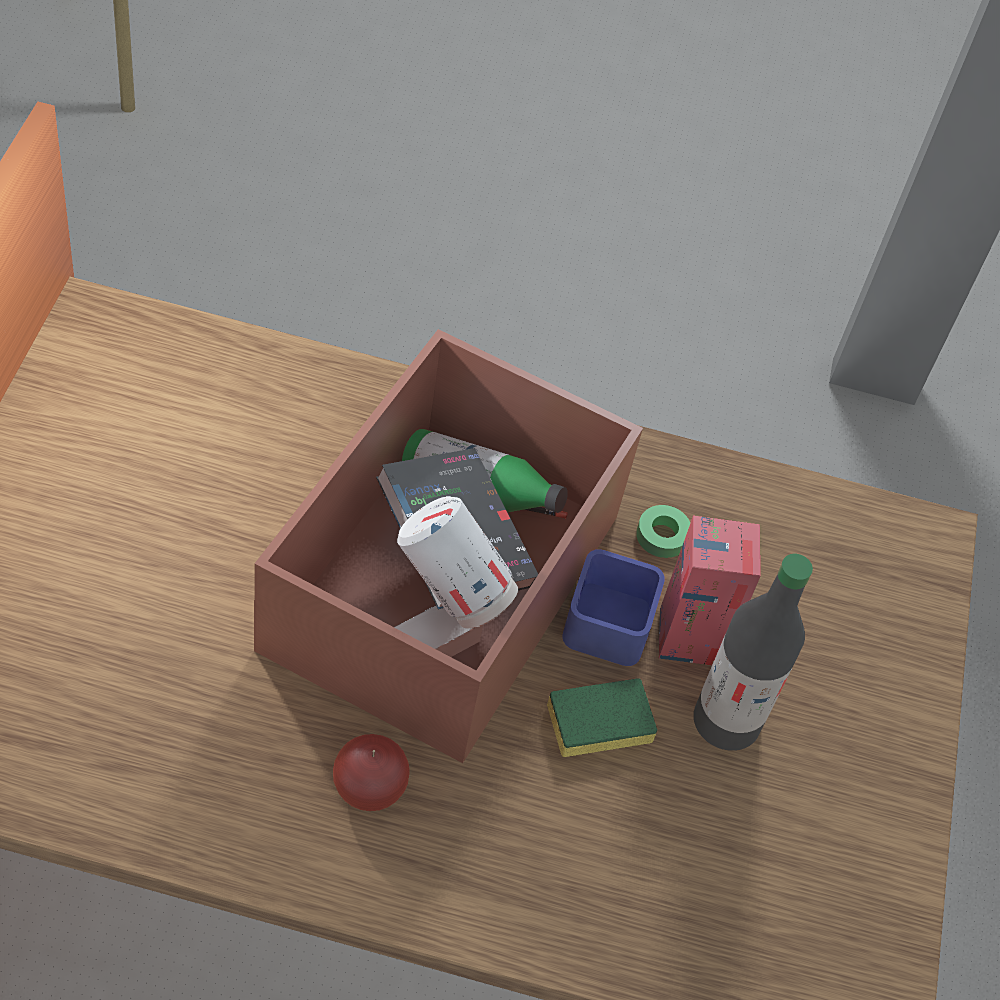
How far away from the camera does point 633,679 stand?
187.8 centimetres

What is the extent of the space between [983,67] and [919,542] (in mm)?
916

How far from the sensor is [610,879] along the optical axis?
69.50 inches

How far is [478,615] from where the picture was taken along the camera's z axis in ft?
5.76

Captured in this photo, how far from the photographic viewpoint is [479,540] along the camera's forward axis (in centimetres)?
174.6

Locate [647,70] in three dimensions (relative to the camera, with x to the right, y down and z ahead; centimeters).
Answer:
(31.6, -91.9, 369.3)

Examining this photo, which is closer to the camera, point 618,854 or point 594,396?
point 618,854

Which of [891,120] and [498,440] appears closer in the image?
[498,440]

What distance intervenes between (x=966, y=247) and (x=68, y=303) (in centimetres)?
152.5

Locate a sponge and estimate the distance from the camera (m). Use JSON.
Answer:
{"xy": [601, 717], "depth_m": 1.845}

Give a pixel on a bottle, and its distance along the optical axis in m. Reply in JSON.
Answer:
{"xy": [754, 661], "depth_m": 1.728}

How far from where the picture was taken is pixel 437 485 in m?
1.89

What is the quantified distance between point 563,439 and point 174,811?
598 millimetres

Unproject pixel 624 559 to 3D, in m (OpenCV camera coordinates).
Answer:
(0.139, 0.066, 1.927)

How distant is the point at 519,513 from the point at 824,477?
0.39 meters

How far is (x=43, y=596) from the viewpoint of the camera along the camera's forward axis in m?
1.88

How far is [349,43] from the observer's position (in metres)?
3.63

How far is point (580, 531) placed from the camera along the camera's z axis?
1833 mm

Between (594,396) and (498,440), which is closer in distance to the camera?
(498,440)
